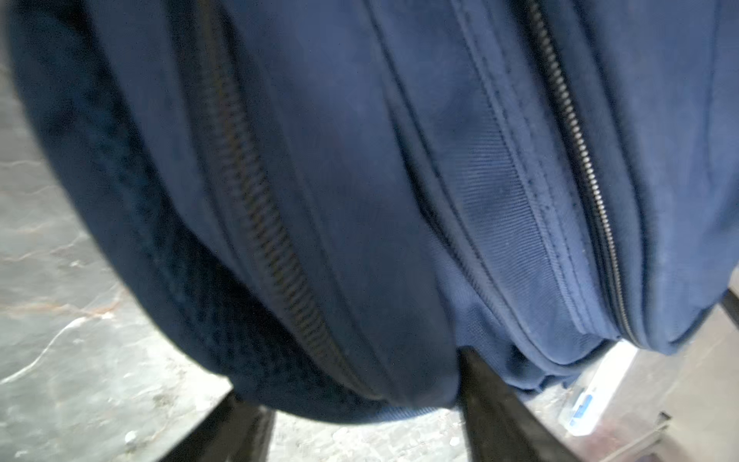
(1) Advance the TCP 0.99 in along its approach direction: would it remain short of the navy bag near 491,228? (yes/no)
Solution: No
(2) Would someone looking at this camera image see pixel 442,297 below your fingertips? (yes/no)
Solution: No
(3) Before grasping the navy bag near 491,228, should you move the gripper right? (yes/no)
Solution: Yes
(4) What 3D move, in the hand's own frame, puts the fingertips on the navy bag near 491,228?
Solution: 1.6 in right, 1.9 in up and 0.5 in forward
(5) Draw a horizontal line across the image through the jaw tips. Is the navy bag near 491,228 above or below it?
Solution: Above
